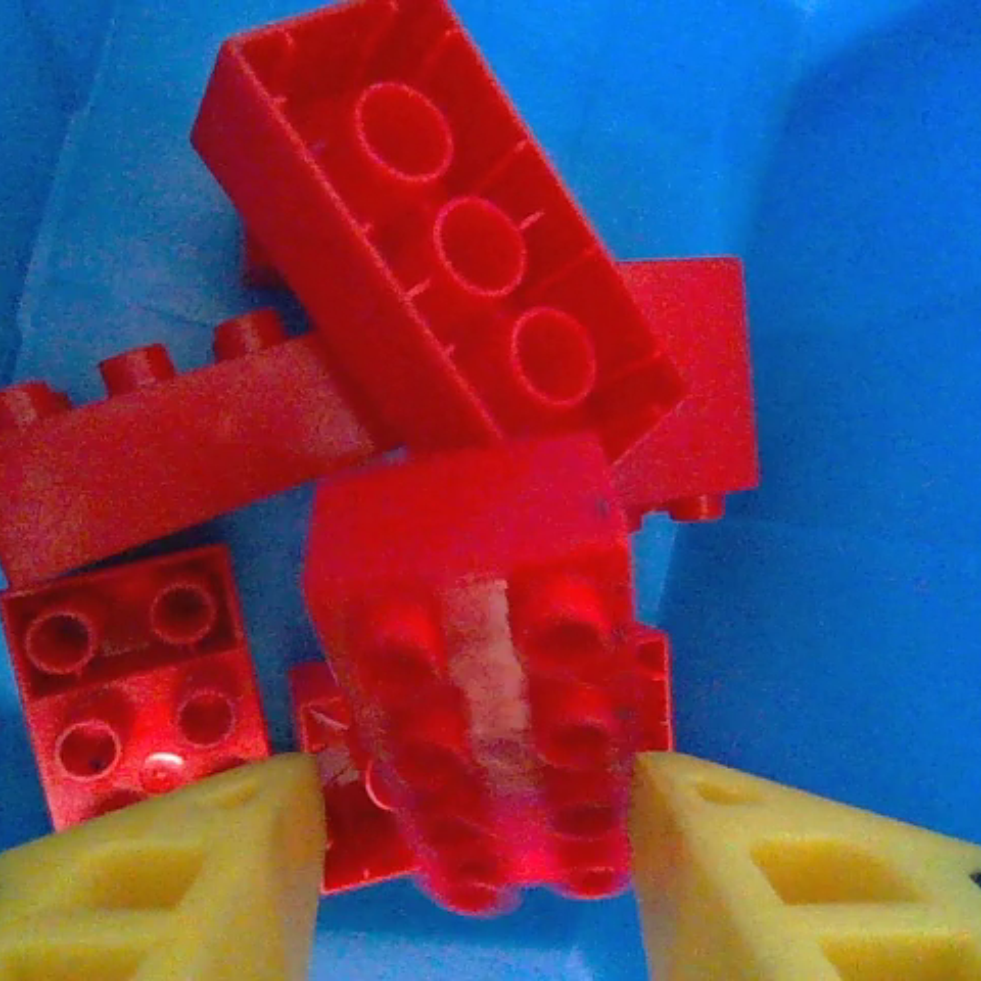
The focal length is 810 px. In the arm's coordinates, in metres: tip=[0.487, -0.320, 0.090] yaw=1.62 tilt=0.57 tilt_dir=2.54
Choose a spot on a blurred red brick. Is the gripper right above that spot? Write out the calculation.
Blurred red brick: at (481, 634)
Spot straight below the gripper: (475, 796)
Error right in the picture ≈ -0.005 m
Error up in the picture ≈ 0.021 m
Picture right, in the arm's axes = (cos(yaw), sin(yaw)) = (cos(1.62), sin(1.62)) = (-0.049, 0.999)
Picture up, in the arm's axes = (-sin(yaw), cos(yaw)) = (-0.999, -0.049)
Move = error right · picture right + error up · picture up = -0.005 · (-0.049, 0.999) + 0.021 · (-0.999, -0.049) = (-0.021, -0.006) m
Goal = tip + move = (0.487, -0.320) + (-0.021, -0.006) = (0.466, -0.326) m
Distance to move = √((-0.021)² + (-0.006)²) = 0.022 m
Lined up (within 0.02 m)? 0.022 ≥ 0.02, so no
